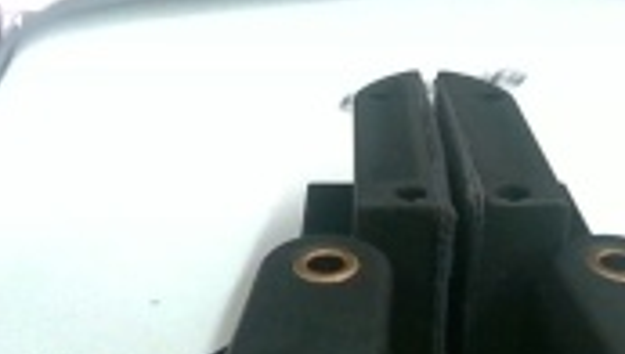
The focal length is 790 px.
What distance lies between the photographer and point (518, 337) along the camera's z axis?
0.08m

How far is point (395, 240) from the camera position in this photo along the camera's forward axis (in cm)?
8.1

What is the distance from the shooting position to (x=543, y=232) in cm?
7.9

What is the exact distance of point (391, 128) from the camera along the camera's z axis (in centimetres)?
9.5
